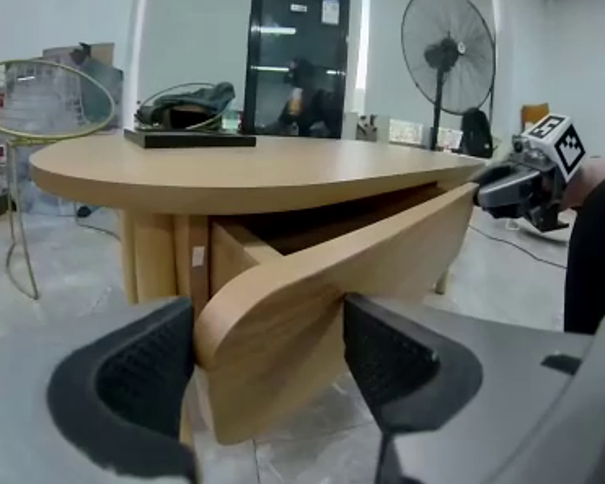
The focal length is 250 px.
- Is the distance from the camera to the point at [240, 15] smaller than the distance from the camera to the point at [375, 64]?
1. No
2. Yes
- 2. Yes
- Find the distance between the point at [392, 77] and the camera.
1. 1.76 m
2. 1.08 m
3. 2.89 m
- 1. 1.76 m
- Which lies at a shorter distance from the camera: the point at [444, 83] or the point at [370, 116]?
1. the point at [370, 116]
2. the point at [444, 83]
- 2. the point at [444, 83]
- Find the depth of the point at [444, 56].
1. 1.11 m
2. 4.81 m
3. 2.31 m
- 1. 1.11 m
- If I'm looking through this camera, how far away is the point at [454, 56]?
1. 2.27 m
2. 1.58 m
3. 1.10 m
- 3. 1.10 m
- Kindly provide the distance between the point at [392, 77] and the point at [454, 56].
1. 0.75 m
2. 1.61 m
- 1. 0.75 m
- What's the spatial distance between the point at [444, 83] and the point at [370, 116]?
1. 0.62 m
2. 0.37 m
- 1. 0.62 m
